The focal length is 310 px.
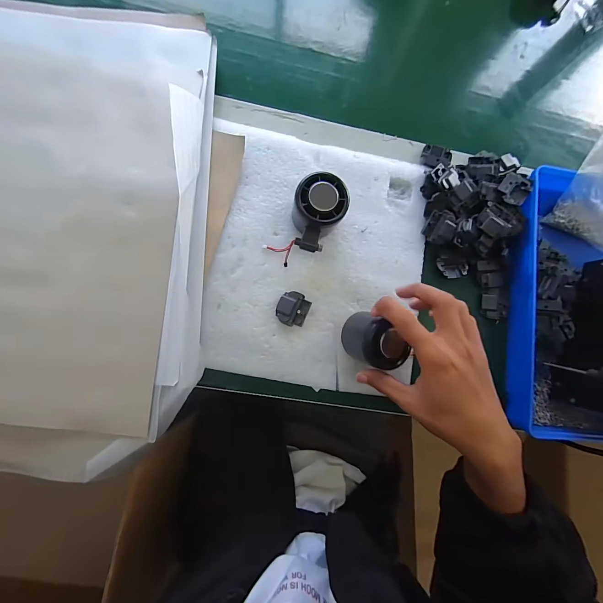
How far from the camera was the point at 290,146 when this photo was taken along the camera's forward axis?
362 millimetres

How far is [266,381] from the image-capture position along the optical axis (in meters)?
0.353

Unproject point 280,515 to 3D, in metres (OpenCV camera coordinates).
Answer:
(-0.028, 0.281, 0.402)

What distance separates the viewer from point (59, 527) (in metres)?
0.430

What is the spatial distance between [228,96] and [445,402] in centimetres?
40.5

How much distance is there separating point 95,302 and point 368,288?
11.62 inches

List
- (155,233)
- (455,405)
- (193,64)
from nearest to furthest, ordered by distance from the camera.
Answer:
(455,405), (155,233), (193,64)

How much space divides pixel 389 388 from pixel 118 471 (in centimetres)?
28.8

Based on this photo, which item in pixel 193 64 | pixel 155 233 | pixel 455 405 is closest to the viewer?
pixel 455 405

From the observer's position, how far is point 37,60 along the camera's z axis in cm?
32.2

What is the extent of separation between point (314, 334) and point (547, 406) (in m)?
0.297

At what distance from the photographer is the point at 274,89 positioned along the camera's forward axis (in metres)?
0.382

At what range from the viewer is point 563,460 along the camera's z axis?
2.610ft

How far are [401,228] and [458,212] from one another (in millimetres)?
71

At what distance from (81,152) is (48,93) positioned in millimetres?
70

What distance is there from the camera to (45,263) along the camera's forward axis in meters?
0.313

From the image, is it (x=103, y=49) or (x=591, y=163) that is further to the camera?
(x=591, y=163)

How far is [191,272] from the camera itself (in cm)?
31.8

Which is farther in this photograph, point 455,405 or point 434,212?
point 434,212

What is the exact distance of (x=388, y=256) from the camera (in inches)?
14.42

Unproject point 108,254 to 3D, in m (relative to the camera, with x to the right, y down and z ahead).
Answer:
(-0.202, -0.049, 0.320)

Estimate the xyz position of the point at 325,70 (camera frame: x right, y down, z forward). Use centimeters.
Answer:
(3.1, -29.5, 39.1)
